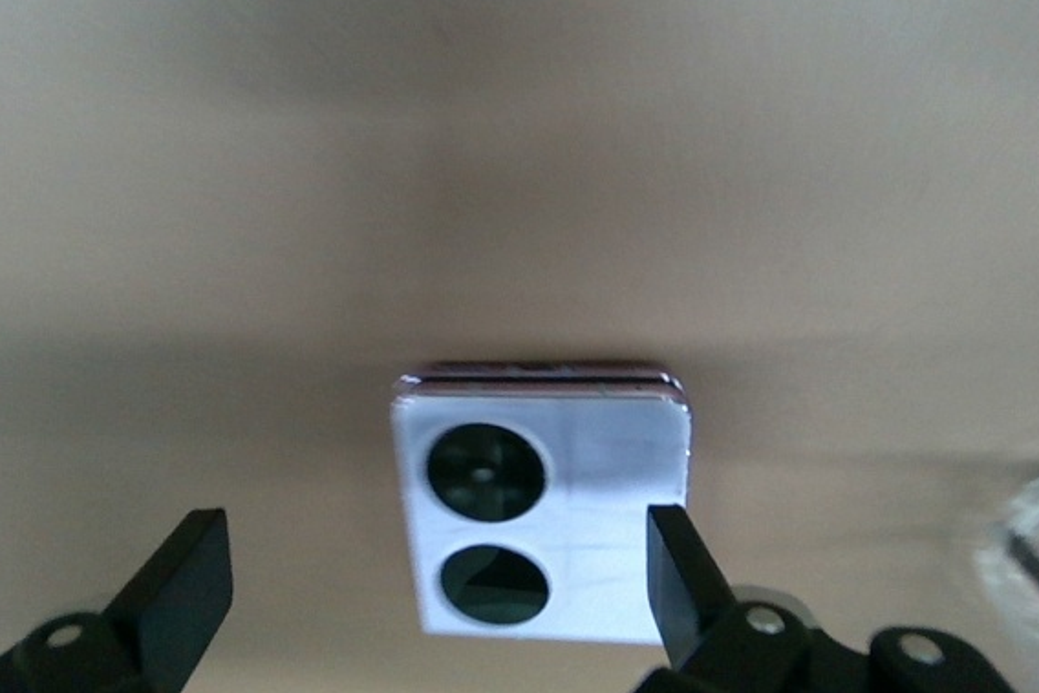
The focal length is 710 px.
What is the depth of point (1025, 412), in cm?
17.4
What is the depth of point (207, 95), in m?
0.17
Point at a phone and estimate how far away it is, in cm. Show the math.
Location: (536, 463)
Edges: (405, 501), (685, 501)
Span in pixels = 685 - 405 = 280 px
Real span ≈ 7.4 cm
Depth = focal length * real span / span in pixels = 710 * 7.4 / 280 = 18.8 cm
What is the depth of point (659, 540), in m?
0.14
